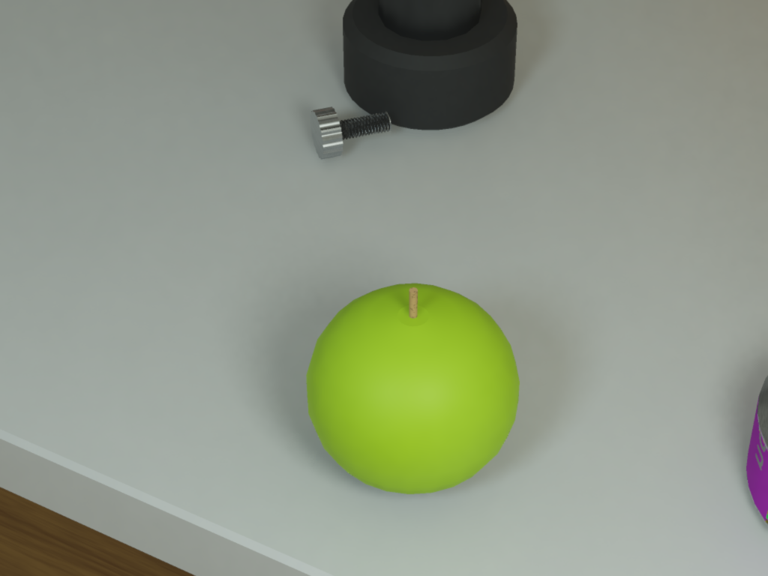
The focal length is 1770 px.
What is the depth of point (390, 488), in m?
0.538
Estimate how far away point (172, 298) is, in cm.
62.6
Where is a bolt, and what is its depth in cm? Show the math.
Location: (338, 130)
Endpoints: (312, 135), (390, 121)
Apparent size = √((390 - 312)² + (135 - 121)²) = 79 px
Actual size ≈ 3.1 cm
Depth = focal length × actual size / apparent size = 1770 × 3.1 / 79 = 69.5 cm
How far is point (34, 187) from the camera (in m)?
0.674
